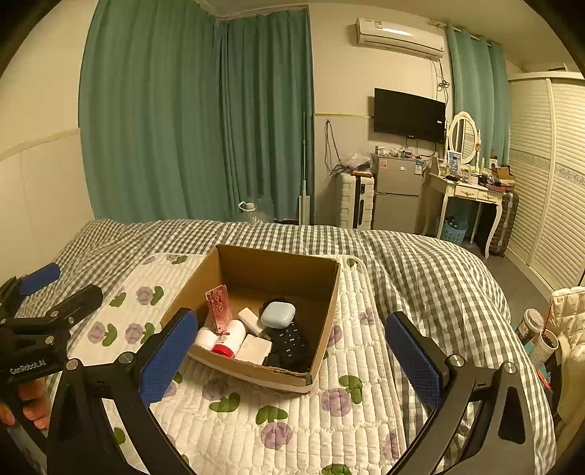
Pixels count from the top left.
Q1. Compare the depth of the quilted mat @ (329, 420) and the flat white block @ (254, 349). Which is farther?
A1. The flat white block is the farther one.

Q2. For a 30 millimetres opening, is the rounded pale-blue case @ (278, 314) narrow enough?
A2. No

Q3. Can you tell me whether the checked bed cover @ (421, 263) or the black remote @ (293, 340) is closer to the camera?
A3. That would be the black remote.

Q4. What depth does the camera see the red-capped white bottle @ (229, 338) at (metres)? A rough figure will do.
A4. About 0.31 metres from the camera.

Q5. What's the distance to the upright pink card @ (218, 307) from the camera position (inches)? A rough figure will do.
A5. The camera is 13 inches from the upright pink card @ (218, 307).

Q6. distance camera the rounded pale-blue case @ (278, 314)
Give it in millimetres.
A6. I'd estimate 332 millimetres.

